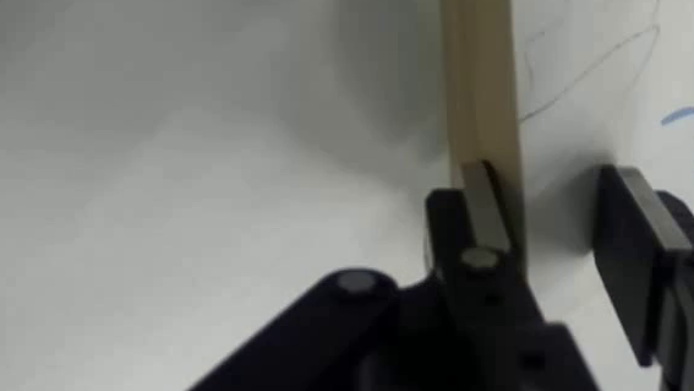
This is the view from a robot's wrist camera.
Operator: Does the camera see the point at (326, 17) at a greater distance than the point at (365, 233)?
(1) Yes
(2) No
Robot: (2)
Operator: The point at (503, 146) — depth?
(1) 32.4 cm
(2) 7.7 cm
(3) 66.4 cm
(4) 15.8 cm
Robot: (4)
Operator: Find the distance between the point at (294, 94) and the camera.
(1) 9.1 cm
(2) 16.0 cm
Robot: (2)
